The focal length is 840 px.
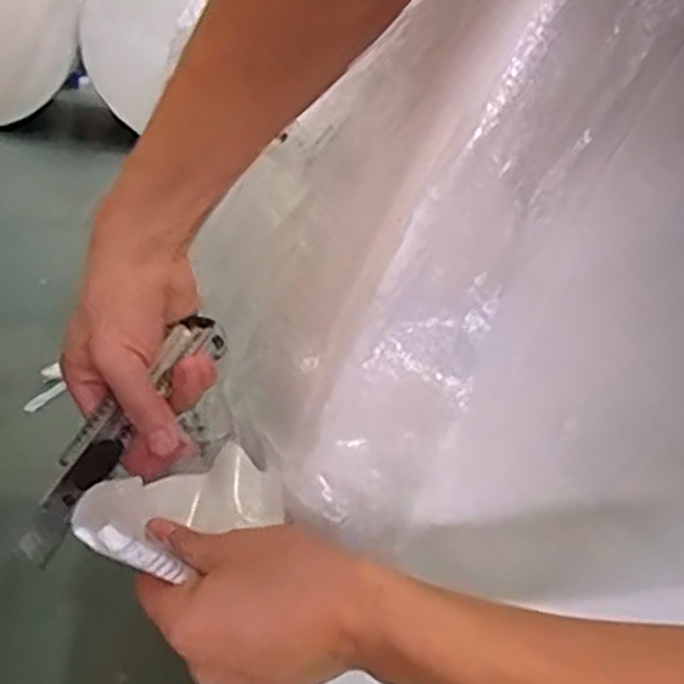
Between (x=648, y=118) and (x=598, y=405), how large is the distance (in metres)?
0.141

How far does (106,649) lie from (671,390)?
114.9 cm

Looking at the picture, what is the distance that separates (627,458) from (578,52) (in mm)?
208

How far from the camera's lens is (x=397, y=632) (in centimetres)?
31.1

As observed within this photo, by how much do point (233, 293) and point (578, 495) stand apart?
284 mm

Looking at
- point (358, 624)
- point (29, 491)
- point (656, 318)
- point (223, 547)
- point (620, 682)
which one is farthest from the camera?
point (29, 491)

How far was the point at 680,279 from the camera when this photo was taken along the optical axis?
1.354 feet

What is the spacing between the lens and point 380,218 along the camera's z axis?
40.0cm

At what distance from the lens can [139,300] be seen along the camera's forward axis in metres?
0.441

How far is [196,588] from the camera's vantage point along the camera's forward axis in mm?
361

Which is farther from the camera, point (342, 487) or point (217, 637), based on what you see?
point (342, 487)

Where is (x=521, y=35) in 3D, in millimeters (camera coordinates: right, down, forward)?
(73, -124, 351)

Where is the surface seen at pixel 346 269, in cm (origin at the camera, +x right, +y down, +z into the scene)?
(0.2, -3.6, 42.5)

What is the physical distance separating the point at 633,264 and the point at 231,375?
273mm

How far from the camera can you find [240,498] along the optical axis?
1.438 feet

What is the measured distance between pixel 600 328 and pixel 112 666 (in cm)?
114.1

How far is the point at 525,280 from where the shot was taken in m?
0.380

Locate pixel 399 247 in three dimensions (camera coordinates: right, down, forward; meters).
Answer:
(0.025, -0.041, 0.371)

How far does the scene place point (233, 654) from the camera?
1.131 feet

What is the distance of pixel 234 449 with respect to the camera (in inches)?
18.83

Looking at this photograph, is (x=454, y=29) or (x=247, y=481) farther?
(x=247, y=481)

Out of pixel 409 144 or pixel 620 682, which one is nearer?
pixel 620 682

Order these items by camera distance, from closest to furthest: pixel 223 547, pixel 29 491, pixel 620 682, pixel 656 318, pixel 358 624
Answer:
pixel 620 682 → pixel 358 624 → pixel 223 547 → pixel 656 318 → pixel 29 491
